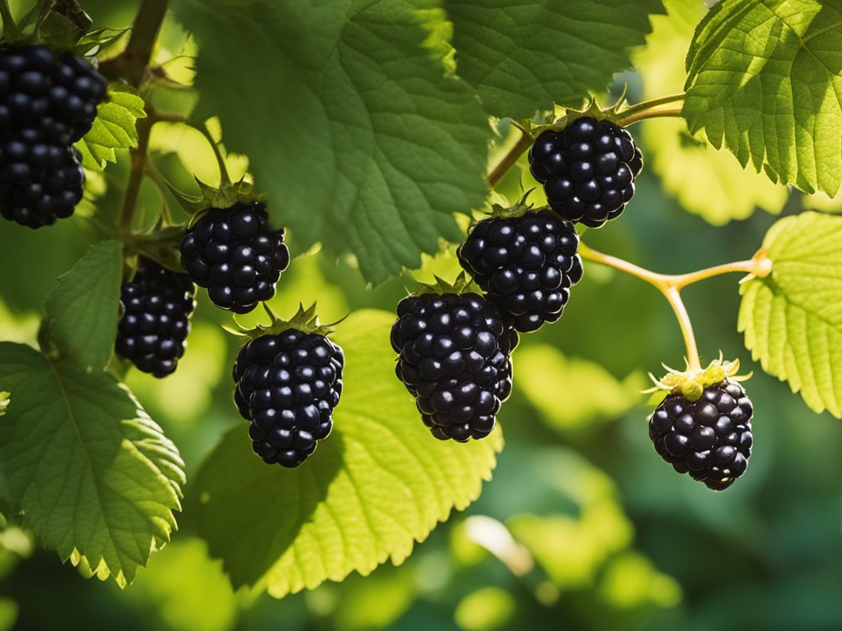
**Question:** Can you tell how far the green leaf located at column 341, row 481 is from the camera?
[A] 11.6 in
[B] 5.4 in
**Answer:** [A] 11.6 in

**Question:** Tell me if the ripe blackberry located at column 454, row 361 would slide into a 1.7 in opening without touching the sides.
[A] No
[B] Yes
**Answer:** [B] Yes

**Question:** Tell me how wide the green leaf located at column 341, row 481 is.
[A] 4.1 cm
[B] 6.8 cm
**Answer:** [A] 4.1 cm

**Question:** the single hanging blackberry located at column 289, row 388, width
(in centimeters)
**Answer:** 1.9 cm.

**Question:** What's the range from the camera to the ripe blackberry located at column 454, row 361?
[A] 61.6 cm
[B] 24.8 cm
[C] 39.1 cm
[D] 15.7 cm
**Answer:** [B] 24.8 cm

